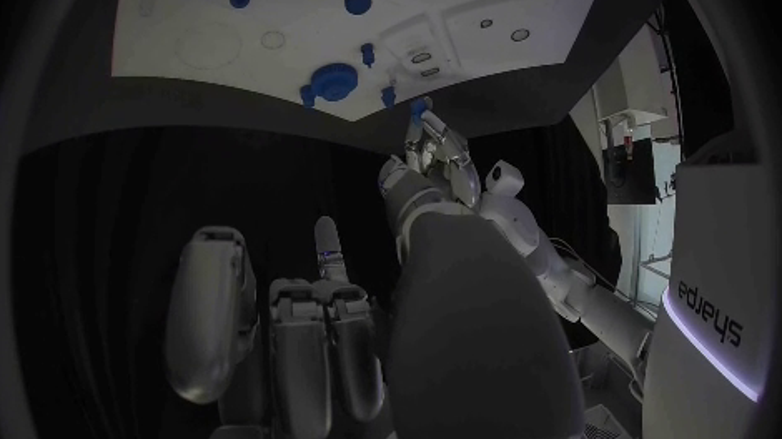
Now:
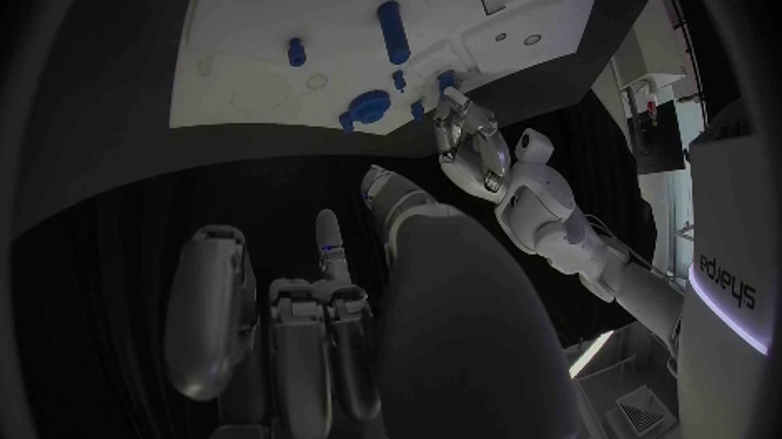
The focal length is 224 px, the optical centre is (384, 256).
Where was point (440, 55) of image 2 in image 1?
[415, 32]
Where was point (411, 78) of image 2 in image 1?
[382, 56]
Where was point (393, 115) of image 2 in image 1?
[361, 98]
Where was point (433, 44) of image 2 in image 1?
[409, 17]
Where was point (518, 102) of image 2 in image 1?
[496, 109]
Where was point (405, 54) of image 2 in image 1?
[365, 3]
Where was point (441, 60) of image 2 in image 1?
[417, 39]
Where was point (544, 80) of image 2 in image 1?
[527, 90]
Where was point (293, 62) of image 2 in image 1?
[235, 2]
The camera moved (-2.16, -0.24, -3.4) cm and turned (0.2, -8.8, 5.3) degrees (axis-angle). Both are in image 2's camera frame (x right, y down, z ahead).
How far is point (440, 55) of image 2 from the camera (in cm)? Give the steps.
Match in image 1: (415, 32)
Lens distortion: too large to triangulate
Depth ≈ 21.6 cm
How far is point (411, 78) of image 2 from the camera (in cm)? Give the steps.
Match in image 1: (382, 56)
Lens distortion: too large to triangulate
Depth ≈ 26.5 cm
